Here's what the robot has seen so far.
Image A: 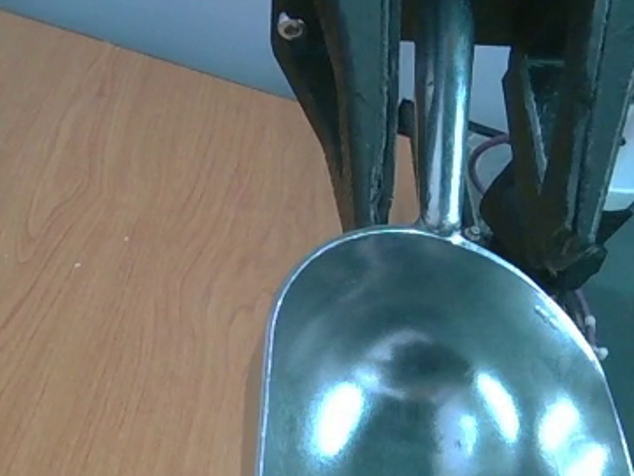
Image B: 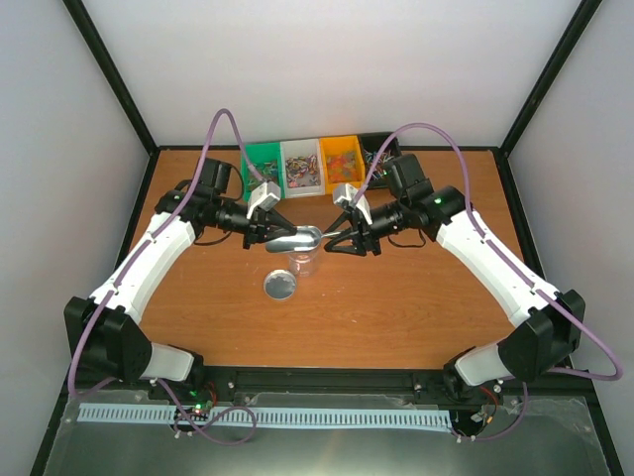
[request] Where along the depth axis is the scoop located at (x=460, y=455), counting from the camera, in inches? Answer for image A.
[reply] 5.1 in.
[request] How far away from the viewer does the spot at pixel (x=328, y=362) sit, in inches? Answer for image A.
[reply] About 5.0 in.
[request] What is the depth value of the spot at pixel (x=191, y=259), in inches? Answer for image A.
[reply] Approximately 20.3 in.
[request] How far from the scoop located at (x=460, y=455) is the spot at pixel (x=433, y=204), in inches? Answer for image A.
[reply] 1.9 in
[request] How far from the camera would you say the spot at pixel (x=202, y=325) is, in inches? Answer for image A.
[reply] Depth: 18.6 in.
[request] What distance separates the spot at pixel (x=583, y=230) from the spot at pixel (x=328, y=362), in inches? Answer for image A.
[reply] Looks like 2.0 in.
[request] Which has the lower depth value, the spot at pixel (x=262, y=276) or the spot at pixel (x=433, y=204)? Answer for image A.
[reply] Should be the spot at pixel (x=433, y=204).
